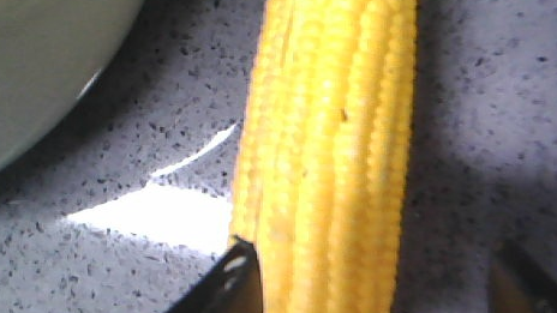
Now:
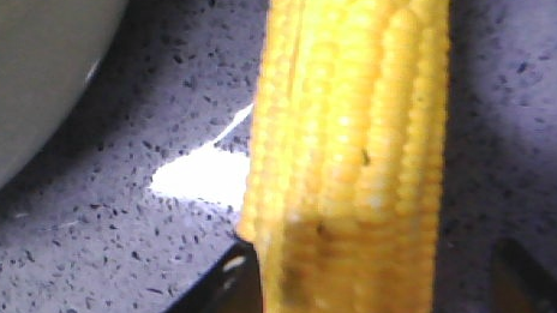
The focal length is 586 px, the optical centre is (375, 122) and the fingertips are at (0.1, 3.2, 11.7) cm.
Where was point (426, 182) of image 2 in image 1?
[395, 144]
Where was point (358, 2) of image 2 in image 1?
out of view
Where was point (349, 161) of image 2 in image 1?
[331, 117]
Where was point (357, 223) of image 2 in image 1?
[335, 171]
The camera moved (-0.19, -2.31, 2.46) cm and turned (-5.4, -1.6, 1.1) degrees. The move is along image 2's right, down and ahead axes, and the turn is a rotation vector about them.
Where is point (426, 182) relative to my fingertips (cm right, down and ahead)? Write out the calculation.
Match in image 1: (395, 144)
Lens distortion: small
Corrected for the turn = (395, 144) rotated by (5.4, 1.6, -1.1) degrees = (411, 88)
Shift in y = 88 - 182 = -94 px
Pixels from centre = 88 - 122 = -34 px
Depth = (focal length * move down - pixels from centre * move ahead) / shift = (586 * (-2.31) - (-34) * 2.46) / (-94) = (-1353.66 - (-83.64)) / (-94) = -1270.02 / (-94) = 13.5 cm
Right of the camera = (x - centre x) * depth / focal length = (426 - 375) * 13.5 / 586 = 1.2 cm
Down from the camera = (y - centre y) * depth / focal length = (182 - 122) * 13.5 / 586 = 1.4 cm
Offset = (right, down, depth) - fingertips = (1.2, 1.4, 13.5) - (0.1, 3.2, 11.7) = (1.1, -1.8, 1.8) cm
Between the fingers? no
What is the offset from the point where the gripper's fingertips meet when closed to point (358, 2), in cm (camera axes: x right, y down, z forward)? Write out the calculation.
Match in image 1: out of view, so can't triangulate
Estimated depth: about 12.3 cm
Right of the camera = (x - centre x) * depth / focal length = (358 - 375) * 12.3 / 586 = -0.4 cm
Down from the camera = (y - centre y) * depth / focal length = (2 - 122) * 12.3 / 586 = -2.5 cm
Offset = (right, down, depth) - fingertips = (-0.4, -2.5, 12.3) - (0.1, 3.2, 11.7) = (-0.5, -5.7, 0.6) cm
Between the fingers? no
